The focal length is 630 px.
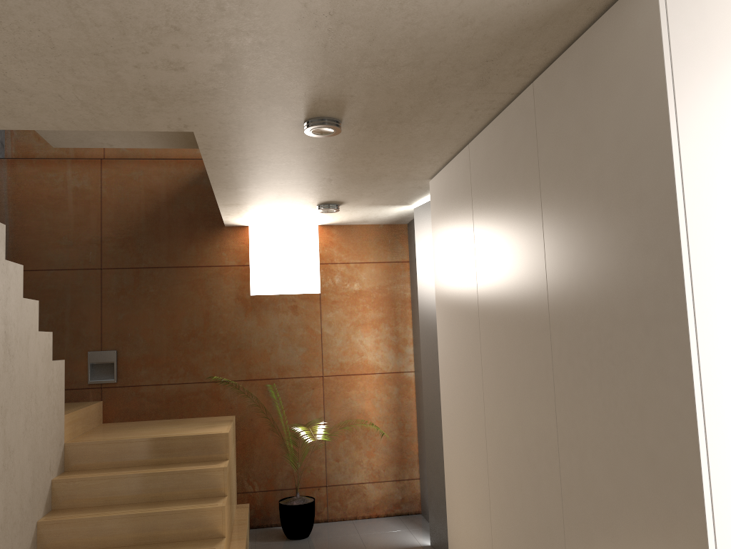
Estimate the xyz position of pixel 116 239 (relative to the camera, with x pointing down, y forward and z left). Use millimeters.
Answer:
(-289, 5278, 2080)

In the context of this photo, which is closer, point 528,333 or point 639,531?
point 639,531

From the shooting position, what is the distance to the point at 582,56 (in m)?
2.12

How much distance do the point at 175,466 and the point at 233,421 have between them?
0.84 metres

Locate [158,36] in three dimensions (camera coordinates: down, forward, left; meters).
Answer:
(-0.77, 2.04, 0.67)

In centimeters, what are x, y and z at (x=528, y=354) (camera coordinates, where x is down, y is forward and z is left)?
(33, 262, -67)

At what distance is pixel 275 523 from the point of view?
5249 millimetres

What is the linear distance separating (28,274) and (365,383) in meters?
2.91

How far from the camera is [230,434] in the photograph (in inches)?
177

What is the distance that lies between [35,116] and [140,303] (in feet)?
9.06

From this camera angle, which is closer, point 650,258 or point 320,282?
point 650,258

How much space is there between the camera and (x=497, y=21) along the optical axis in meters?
2.04

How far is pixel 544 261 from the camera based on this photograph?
8.04 ft

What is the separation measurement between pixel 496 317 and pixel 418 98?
106cm

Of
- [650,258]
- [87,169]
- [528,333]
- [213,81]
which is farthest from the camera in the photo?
[87,169]

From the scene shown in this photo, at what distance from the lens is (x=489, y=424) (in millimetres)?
3101

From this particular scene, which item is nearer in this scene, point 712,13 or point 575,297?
point 712,13

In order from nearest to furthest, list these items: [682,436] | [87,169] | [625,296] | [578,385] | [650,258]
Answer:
[682,436] → [650,258] → [625,296] → [578,385] → [87,169]

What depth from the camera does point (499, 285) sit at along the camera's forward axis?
2.92 m

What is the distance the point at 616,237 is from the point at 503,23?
0.78 meters

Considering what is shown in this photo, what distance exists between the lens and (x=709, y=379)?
1625 mm

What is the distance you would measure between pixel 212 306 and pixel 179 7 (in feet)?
12.2

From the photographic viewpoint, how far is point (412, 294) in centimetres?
554
